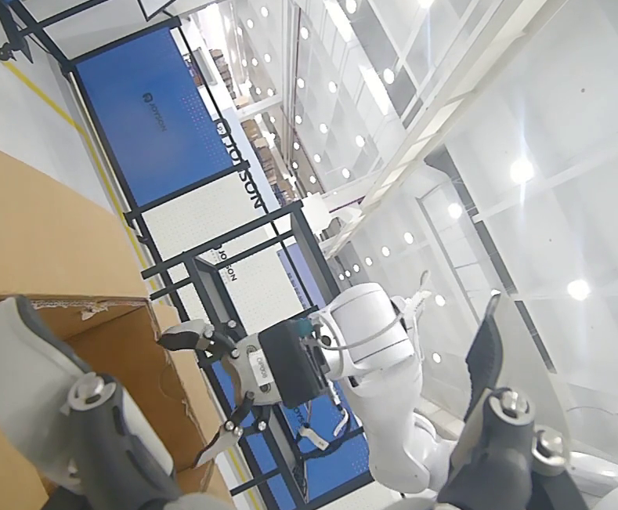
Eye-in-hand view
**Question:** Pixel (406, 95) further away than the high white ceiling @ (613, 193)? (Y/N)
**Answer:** Y

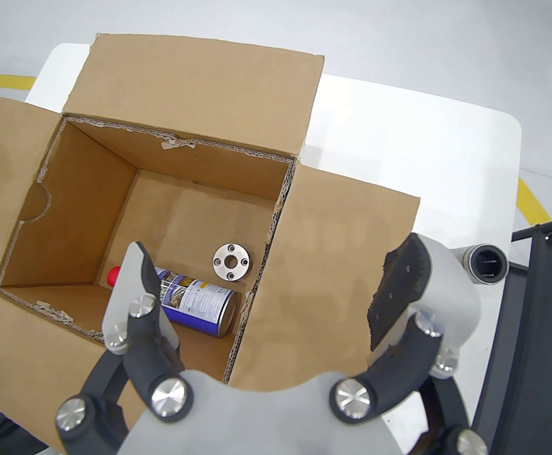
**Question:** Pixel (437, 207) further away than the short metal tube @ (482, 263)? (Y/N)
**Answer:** Y

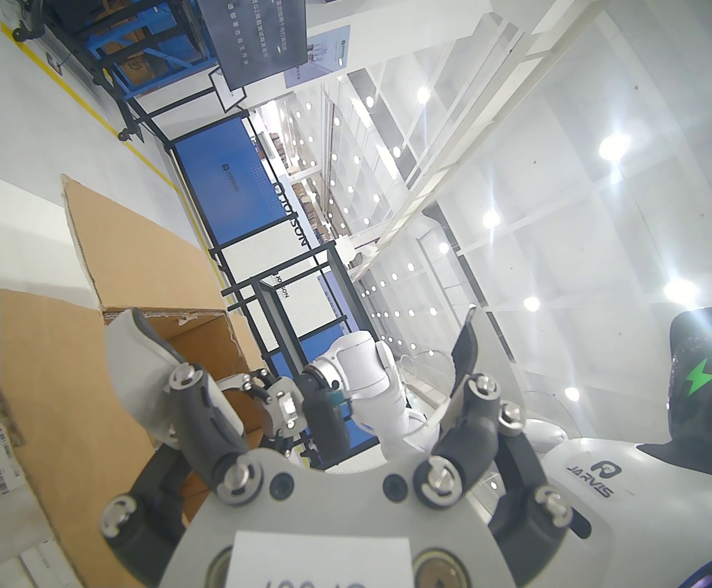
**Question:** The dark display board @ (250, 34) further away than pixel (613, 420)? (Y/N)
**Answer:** N

